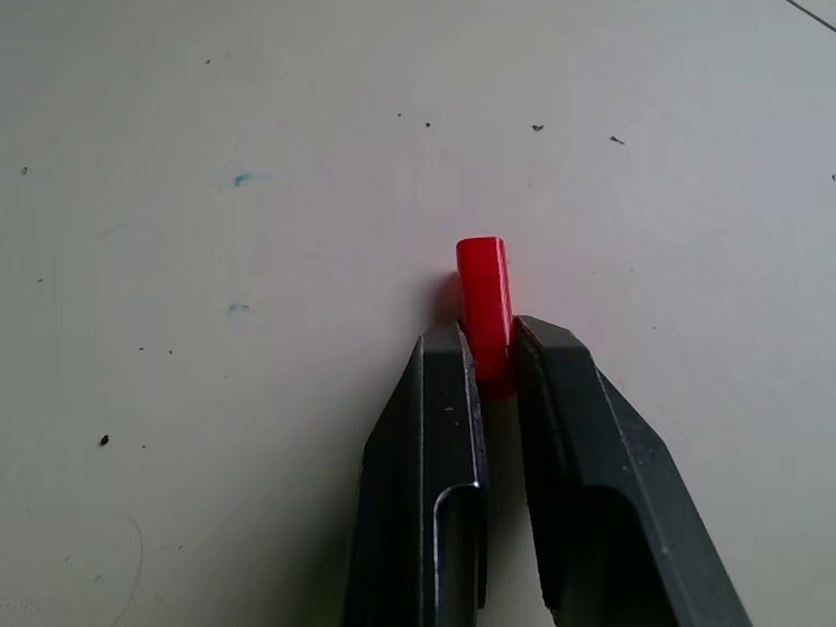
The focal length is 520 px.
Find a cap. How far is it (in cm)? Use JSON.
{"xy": [483, 305], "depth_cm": 9.7}
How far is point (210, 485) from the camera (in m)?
0.093
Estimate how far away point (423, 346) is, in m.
0.080
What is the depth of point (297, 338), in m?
0.108
